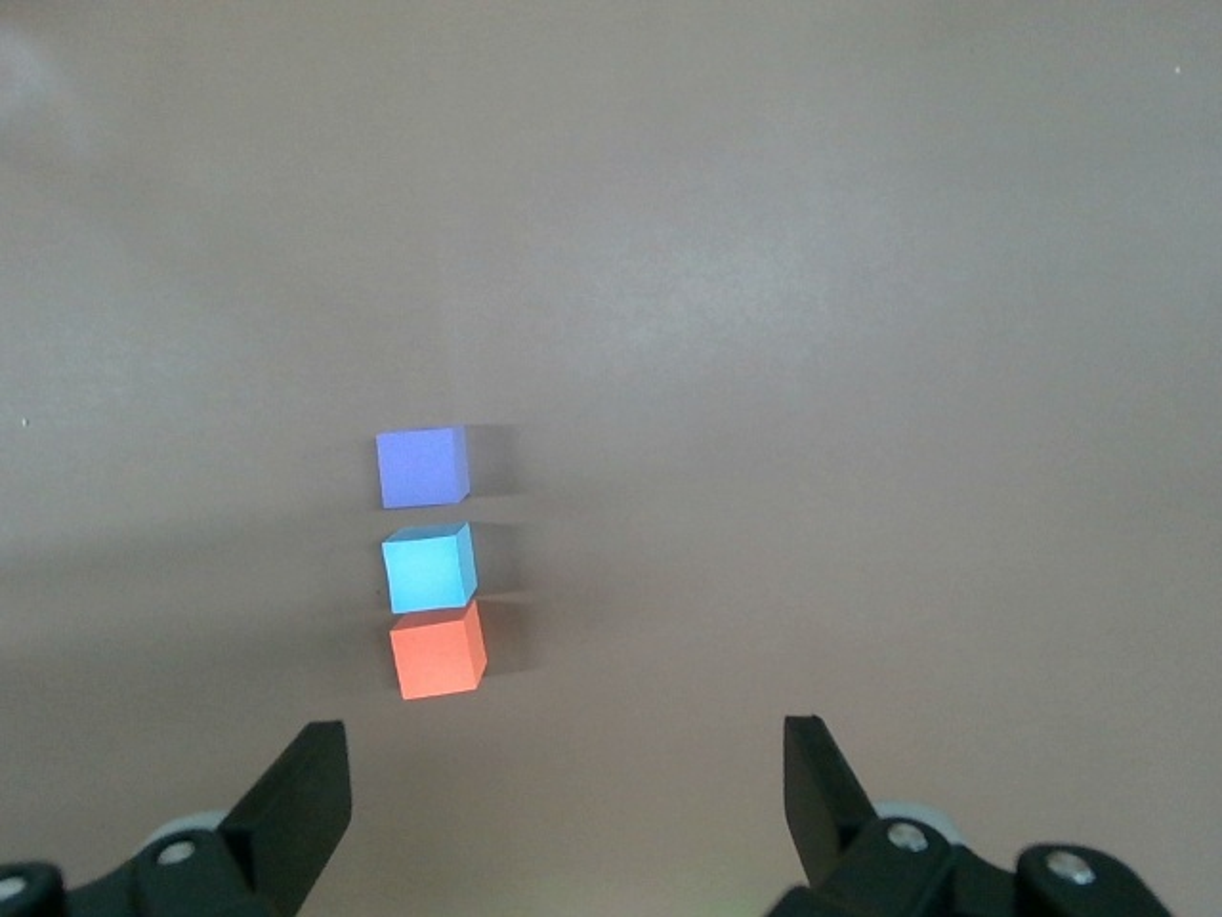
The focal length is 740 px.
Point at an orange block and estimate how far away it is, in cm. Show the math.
Location: (440, 644)
Opposite edges: (396, 660), (482, 643)
Size in pixels = √((482 − 396)² + (660 − 643)²) = 88 px
Actual size ≈ 7.2 cm
Depth = focal length × actual size ÷ size in pixels = 740 × 7.2 ÷ 88 = 60.5 cm
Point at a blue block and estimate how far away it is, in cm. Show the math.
Location: (430, 562)
Opposite edges: (425, 527), (435, 607)
Size in pixels = √((435 − 425)² + (607 − 527)²) = 81 px
Actual size ≈ 6.7 cm
Depth = focal length × actual size ÷ size in pixels = 740 × 6.7 ÷ 81 = 61.2 cm
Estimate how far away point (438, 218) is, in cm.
62.4
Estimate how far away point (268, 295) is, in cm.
63.0
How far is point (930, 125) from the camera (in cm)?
61.9
